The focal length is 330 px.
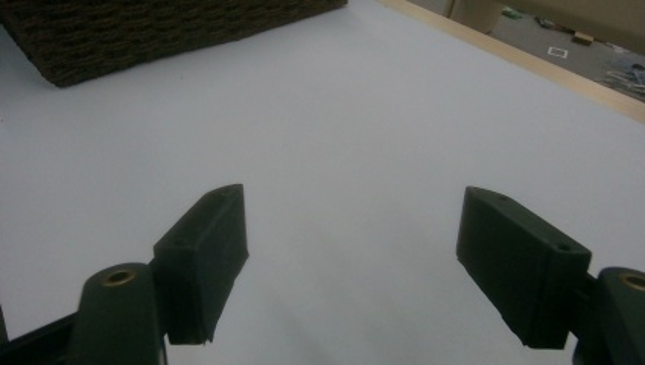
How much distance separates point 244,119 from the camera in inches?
11.55

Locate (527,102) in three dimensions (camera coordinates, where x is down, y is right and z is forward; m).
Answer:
(-0.083, 0.211, 0.335)

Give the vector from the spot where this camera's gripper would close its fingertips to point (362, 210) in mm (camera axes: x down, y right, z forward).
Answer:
(11, 21, 122)

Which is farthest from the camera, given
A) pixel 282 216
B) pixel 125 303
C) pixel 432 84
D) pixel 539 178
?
pixel 432 84

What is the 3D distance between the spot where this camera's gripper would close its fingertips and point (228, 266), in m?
0.044

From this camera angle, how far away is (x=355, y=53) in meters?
0.383

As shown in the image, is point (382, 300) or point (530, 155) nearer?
point (382, 300)

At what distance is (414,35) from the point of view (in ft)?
1.388

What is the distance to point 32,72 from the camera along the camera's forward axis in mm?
322

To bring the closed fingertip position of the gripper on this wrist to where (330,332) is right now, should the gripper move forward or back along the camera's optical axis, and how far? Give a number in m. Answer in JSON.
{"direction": "forward", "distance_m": 0.066}

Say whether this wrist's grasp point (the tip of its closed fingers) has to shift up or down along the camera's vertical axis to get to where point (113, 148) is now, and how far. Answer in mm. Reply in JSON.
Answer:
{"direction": "up", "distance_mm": 37}

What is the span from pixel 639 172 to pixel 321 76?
29.4 centimetres

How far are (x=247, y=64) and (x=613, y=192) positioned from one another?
1.156 ft

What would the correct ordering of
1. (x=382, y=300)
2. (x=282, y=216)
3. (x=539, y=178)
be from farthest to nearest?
(x=539, y=178)
(x=282, y=216)
(x=382, y=300)

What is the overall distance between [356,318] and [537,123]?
264 millimetres

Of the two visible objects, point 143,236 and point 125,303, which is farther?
point 143,236

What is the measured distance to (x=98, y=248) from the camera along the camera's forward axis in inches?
8.01

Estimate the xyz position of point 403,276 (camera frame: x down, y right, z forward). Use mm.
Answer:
(57, 51, 203)

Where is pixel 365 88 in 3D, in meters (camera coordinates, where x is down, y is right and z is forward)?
(-0.097, 0.046, 0.336)

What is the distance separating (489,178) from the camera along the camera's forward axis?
0.262 meters

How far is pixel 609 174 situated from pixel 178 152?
35.3 cm

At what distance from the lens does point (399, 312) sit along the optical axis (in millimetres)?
188

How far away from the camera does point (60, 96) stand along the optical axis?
11.81 inches

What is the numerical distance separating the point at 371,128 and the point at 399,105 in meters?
0.048

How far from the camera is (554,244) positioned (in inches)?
2.73

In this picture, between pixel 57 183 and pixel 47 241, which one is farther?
pixel 57 183

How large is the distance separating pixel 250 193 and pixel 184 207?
0.148 ft
